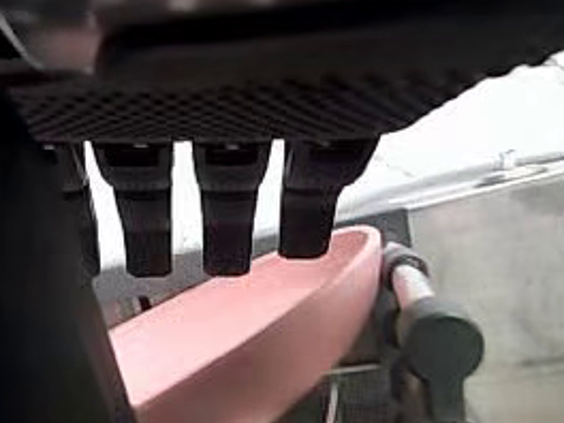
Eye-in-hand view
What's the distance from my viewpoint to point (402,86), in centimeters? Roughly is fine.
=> about 7cm
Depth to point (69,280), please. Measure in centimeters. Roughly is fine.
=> about 6cm
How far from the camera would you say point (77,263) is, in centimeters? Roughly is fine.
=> about 7cm
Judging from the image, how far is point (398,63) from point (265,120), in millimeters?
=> about 17mm
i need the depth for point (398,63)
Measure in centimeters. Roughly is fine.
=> about 7cm
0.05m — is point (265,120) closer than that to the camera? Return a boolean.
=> false
